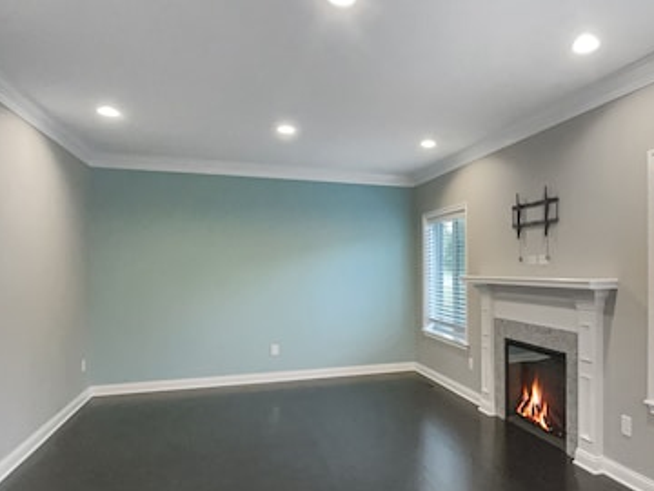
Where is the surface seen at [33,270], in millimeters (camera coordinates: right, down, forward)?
(-2154, 189, 4144)

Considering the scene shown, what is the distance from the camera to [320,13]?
7.76 ft

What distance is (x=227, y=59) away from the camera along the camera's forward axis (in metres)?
2.99

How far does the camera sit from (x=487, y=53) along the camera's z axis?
2.66 m

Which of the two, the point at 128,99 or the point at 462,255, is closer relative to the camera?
the point at 128,99

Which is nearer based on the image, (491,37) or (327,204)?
(491,37)

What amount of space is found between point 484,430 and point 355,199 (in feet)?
10.8

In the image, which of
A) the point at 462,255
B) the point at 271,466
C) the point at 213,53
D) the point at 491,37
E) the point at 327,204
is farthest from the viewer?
the point at 327,204

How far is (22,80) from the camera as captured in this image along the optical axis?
3.55 meters

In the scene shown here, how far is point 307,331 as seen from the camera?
19.8 feet

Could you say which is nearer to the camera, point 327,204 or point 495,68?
point 495,68

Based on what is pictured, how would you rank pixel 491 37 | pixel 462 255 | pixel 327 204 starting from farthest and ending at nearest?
pixel 327 204
pixel 462 255
pixel 491 37

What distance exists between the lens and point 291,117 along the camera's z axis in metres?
4.04

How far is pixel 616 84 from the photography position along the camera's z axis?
282 centimetres

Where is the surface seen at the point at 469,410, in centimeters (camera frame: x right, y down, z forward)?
(140, 159, 445)

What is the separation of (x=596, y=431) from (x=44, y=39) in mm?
4046

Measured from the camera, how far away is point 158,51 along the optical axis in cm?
295

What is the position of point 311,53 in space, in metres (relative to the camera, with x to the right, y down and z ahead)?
(-0.06, -1.10, 2.82)

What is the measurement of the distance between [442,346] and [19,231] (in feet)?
13.3

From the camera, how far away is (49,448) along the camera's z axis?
412 cm

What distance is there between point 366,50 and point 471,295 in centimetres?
291

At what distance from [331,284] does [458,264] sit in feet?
5.47

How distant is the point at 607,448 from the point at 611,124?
2.16m
